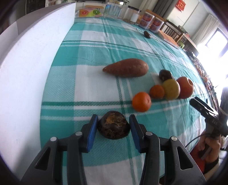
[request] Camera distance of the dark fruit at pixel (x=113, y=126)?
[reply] around 96 mm
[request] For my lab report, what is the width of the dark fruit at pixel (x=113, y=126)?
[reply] around 37 mm
